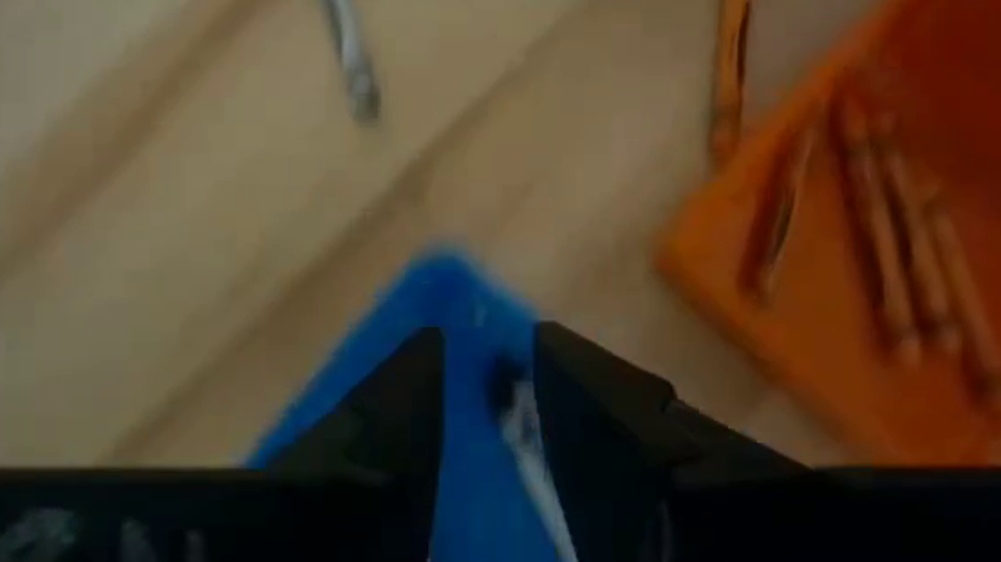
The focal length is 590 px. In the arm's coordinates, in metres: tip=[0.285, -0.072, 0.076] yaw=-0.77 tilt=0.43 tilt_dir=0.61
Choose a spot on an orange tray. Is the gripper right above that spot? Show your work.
Orange tray: at (938, 38)
Spot straight below the gripper: (452, 330)
Error right in the image ≈ 0.134 m
Error up in the image ≈ 0.084 m
Image right, in the arm's axes = (cos(yaw), sin(yaw)) = (cos(-0.77), sin(-0.77)) = (0.718, -0.696)
Image up, in the arm's axes = (-sin(yaw), cos(yaw)) = (0.696, 0.718)
Move = error right * image right + error up * image up = 0.134 * (0.718, -0.696) + 0.084 * (0.696, 0.718) = (0.155, -0.033) m
Goal = tip + move = (0.285, -0.072) + (0.155, -0.033) = (0.440, -0.105) m
Distance to move = sqrt(0.155^2 + (-0.033)^2) = 0.158 m
Lined up (within 0.02 m)? 0.158 >= 0.02, so no
